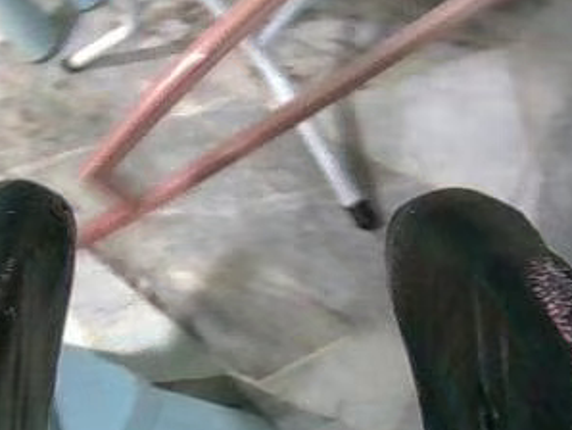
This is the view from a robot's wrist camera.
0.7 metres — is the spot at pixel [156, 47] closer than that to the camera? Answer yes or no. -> no
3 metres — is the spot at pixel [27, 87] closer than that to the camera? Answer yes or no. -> yes
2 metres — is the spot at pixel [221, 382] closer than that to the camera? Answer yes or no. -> yes
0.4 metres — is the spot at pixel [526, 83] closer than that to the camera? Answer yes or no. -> no
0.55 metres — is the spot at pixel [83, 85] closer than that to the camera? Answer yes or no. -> no
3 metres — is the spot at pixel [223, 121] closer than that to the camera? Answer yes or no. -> yes
